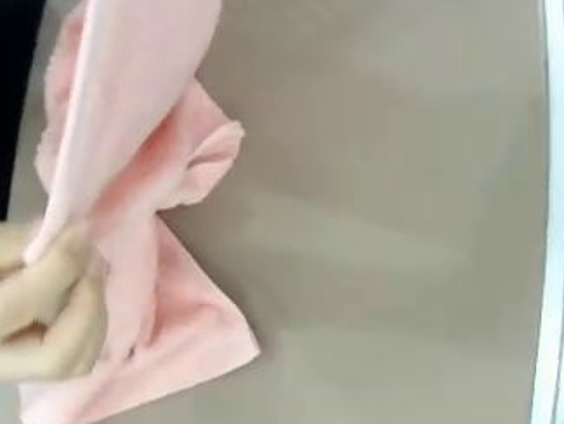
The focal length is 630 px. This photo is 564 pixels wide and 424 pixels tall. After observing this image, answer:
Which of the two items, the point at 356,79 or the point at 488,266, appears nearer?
the point at 488,266

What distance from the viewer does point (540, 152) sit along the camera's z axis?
593 mm

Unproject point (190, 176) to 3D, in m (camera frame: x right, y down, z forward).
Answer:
(-0.096, -0.038, 0.655)

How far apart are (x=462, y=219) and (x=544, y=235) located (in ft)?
0.271

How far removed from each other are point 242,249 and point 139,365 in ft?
0.540

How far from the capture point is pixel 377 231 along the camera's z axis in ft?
2.021

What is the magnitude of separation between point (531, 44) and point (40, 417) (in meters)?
0.651

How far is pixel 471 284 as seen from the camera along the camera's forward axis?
0.587 meters

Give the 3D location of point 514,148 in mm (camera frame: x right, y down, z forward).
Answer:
(231, -67, 599)

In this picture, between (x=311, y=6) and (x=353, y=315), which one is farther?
(x=311, y=6)

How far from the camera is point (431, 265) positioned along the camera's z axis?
1.965ft

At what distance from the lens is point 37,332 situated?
0.283 meters

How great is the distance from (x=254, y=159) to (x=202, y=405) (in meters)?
0.262

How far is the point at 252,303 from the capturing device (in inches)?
24.91

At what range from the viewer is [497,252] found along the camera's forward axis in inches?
23.07

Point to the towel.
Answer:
[141,155]

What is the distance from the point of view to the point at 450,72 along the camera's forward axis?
0.627 meters
